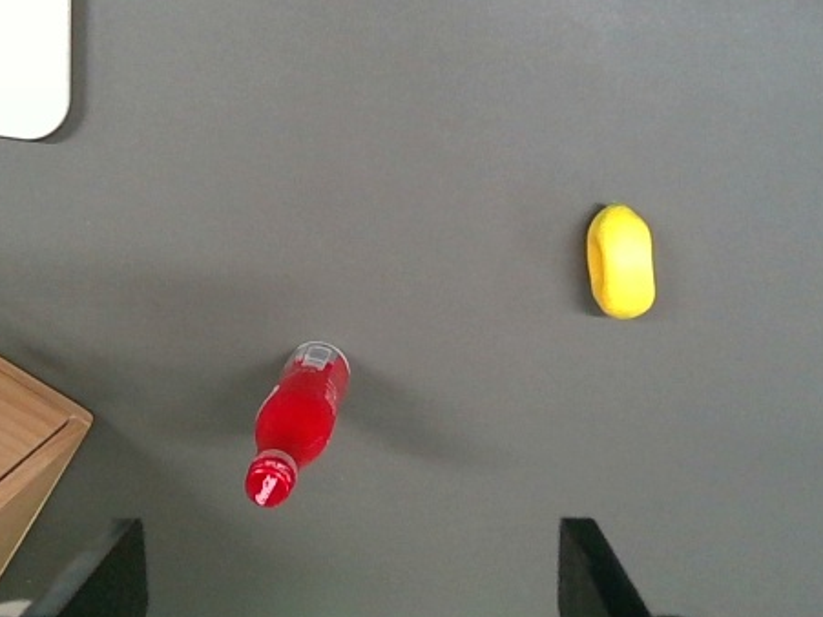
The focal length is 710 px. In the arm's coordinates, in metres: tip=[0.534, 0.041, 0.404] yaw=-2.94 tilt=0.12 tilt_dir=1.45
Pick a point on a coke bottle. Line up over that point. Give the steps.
Coke bottle: at (302, 420)
Where the gripper would land: (396, 232)
Offset right in the picture: about -0.061 m
Offset up in the picture: about -0.102 m
Picture right, in the arm's axes = (cos(yaw), sin(yaw)) = (cos(-2.94), sin(-2.94)) = (-0.980, -0.200)
Picture up, in the arm's axes = (-sin(yaw), cos(yaw)) = (0.200, -0.980)
Move = offset right * picture right + offset up * picture up = -0.061 * (-0.980, -0.200) + (-0.102) * (0.200, -0.980) = (0.039, 0.112) m
New position = tip + move = (0.534, 0.041) + (0.039, 0.112) = (0.573, 0.153) m
Length of the move = sqrt(0.039^2 + 0.112^2) = 0.119 m
Lined up already (within 0.02 m)? 0.119 >= 0.02, so no
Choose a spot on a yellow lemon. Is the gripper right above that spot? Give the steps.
Yellow lemon: at (621, 260)
Where the gripper would land: (396, 232)
Offset right in the picture: about 0.161 m
Offset up in the picture: about -0.015 m
Picture right, in the arm's axes = (cos(yaw), sin(yaw)) = (cos(-2.94), sin(-2.94)) = (-0.980, -0.200)
Picture up, in the arm's axes = (-sin(yaw), cos(yaw)) = (0.200, -0.980)
Move = offset right * picture right + offset up * picture up = 0.161 * (-0.980, -0.200) + (-0.015) * (0.200, -0.980) = (-0.161, -0.018) m
New position = tip + move = (0.534, 0.041) + (-0.161, -0.018) = (0.373, 0.023) m
Length of the move = sqrt((-0.161)^2 + (-0.018)^2) = 0.162 m
Lined up (within 0.02 m)? 0.162 >= 0.02, so no
